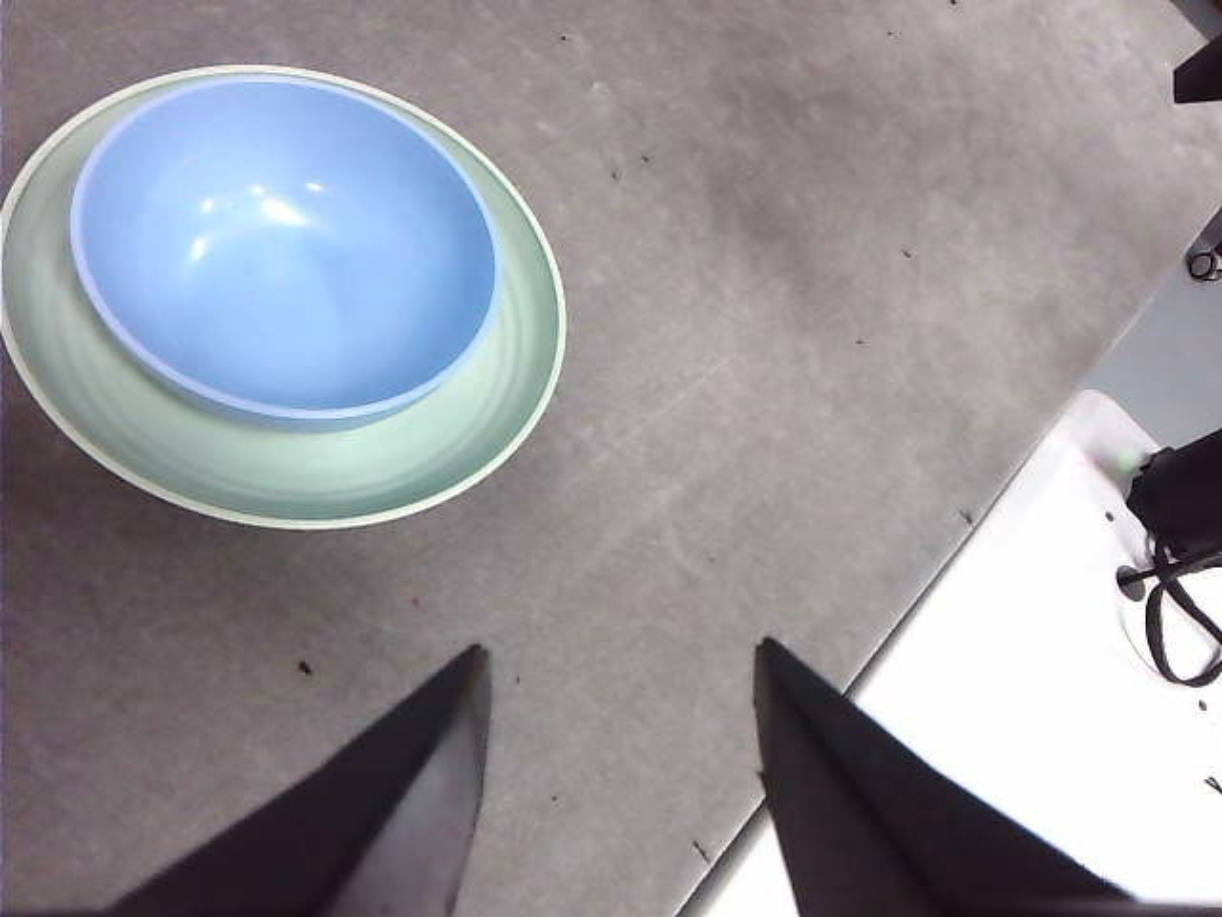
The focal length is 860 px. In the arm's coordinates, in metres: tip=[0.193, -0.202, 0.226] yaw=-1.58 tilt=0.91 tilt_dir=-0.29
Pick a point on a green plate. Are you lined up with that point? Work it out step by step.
Green plate: pixel (218, 467)
Where the gripper would land if it went straight down: (428, 827)
Gap right in the image ~ -0.086 m
Gap up in the image ~ 0.107 m
Image right, in the arm's axes = (cos(yaw), sin(yaw)) = (cos(-1.58), sin(-1.58)) = (-0.009, -1.000)
Image up, in the arm's axes = (-sin(yaw), cos(yaw)) = (1.000, -0.009)
Move = gap right * image right + gap up * image up = -0.086 * (-0.009, -1.000) + 0.107 * (1.000, -0.009) = (0.108, 0.085) m
Goal = tip + move = (0.193, -0.202) + (0.108, 0.085) = (0.301, -0.117) m
Distance to move = sqrt(0.108**2 + 0.085**2) = 0.137 m
Lined up (within 0.02 m)? 0.137 >= 0.02, so no
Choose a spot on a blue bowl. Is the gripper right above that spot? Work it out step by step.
Blue bowl: pixel (281, 247)
Where the gripper would land if it went straight down: (428, 827)
Gap right in the image ~ -0.083 m
Gap up in the image ~ 0.208 m
Image right, in the arm's axes = (cos(yaw), sin(yaw)) = (cos(-1.58), sin(-1.58)) = (-0.009, -1.000)
Image up, in the arm's axes = (-sin(yaw), cos(yaw)) = (1.000, -0.009)
Move = gap right * image right + gap up * image up = -0.083 * (-0.009, -1.000) + 0.208 * (1.000, -0.009) = (0.209, 0.081) m
Goal = tip + move = (0.193, -0.202) + (0.209, 0.081) = (0.402, -0.121) m
Distance to move = sqrt(0.209**2 + 0.081**2) = 0.224 m
Lined up (within 0.02 m)? 0.224 >= 0.02, so no
